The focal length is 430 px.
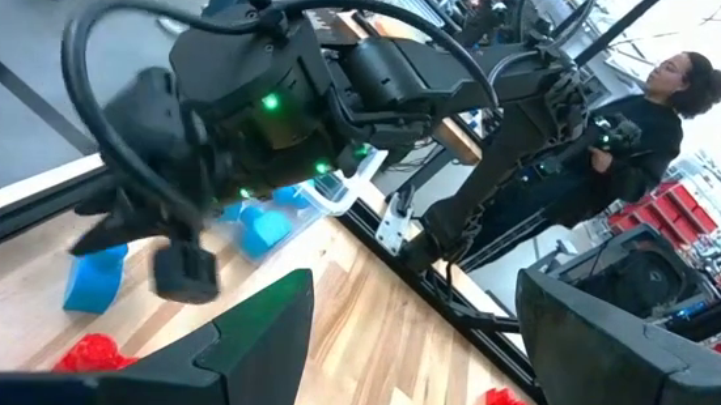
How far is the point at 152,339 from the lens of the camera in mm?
387

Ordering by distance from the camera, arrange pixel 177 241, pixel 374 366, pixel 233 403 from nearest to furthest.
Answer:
pixel 233 403 < pixel 177 241 < pixel 374 366

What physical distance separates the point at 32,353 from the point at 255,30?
11.48 inches

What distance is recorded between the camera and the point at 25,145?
141.6 centimetres

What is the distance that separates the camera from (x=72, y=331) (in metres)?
0.35

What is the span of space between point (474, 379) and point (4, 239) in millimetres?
632

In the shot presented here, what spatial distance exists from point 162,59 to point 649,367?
8.279 feet

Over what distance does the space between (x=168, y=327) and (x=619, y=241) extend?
7.332ft

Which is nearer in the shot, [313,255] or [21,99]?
[313,255]

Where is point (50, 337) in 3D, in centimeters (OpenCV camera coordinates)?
(-24.3, 10.6, 33.8)

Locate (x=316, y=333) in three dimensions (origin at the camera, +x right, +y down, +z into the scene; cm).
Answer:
(-5.4, 16.2, 52.0)

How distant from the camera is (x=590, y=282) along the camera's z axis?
6.737 ft

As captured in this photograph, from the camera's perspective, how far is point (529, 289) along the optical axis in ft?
0.32

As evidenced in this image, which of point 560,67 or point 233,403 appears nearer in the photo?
point 233,403

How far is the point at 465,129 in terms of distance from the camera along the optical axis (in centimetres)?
175.2

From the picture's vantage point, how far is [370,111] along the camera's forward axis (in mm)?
283

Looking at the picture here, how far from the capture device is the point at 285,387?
0.08m

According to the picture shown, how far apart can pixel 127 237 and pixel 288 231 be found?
0.713 feet

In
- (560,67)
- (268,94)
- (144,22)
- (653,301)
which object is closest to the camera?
(268,94)

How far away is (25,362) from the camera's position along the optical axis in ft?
1.04

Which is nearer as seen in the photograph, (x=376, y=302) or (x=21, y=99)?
(x=376, y=302)

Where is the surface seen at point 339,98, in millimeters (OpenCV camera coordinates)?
(-13, -65, 271)
